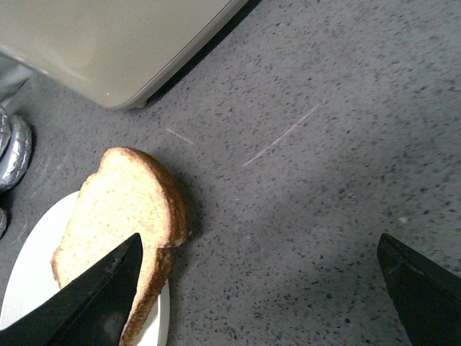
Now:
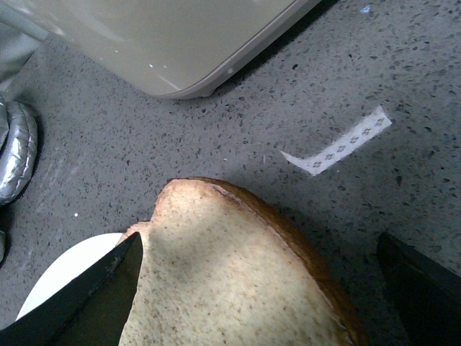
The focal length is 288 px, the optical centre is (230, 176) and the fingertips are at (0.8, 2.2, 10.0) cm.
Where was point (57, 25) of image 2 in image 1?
[43, 69]
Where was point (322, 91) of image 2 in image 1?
[199, 102]
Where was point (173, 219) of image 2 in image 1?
[108, 169]
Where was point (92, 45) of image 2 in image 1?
[68, 82]
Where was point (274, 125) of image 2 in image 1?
[175, 123]
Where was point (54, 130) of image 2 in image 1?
[44, 134]
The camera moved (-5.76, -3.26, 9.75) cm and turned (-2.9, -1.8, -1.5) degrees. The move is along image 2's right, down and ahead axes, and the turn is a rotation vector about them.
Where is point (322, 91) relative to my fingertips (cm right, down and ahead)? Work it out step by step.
Match in image 1: (199, 102)
Lens distortion: small
Without the rotation = (199, 102) rotated by (2.9, 1.8, 1.5) degrees = (210, 86)
Parallax in x = 210 − 322 = -112 px
Pixels from centre = 210 − 230 = -20 px
Depth = (focal length × move right − pixels from centre × move ahead) / parallax = (288 × (-5.76) − (-20) × 9.75) / (-112) = (-1658.88 − (-195)) / (-112) = -1463.88 / (-112) = 13.1 cm
Right of the camera = (x − centre x) × depth / focal length = (322 − 230) × 13.1 / 288 = 4.2 cm
Down from the camera = (y − centre y) × depth / focal length = (91 − 176) × 13.1 / 288 = -3.9 cm
From the fingertips = (right, down, depth) − fingertips = (4.2, -3.9, 13.1) − (0.8, 2.2, 10.0) = (3.4, -6.1, 3.1) cm
Would the fingertips close on that exact spot? no
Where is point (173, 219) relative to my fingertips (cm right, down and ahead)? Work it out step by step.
Match in image 1: (108, 169)
Lens distortion: small
Without the rotation = (108, 169) rotated by (2.9, 1.8, 1.5) degrees = (119, 152)
Parallax in y = 152 − 219 = -67 px
Pixels from centre = 152 − 176 = -24 px
Depth = (focal length × move down − pixels from centre × move ahead) / parallax = (288 × (-3.26) − (-24) × 9.75) / (-67) = (-938.88 − (-234)) / (-67) = -704.88 / (-67) = 10.5 cm
Right of the camera = (x − centre x) × depth / focal length = (173 − 230) × 10.5 / 288 = -2.1 cm
Down from the camera = (y − centre y) × depth / focal length = (219 − 176) × 10.5 / 288 = 1.6 cm
From the fingertips = (right, down, depth) − fingertips = (-2.1, 1.6, 10.5) − (0.8, 2.2, 10.0) = (-2.9, -0.6, 0.5) cm
Would the fingertips close on that exact spot? maybe
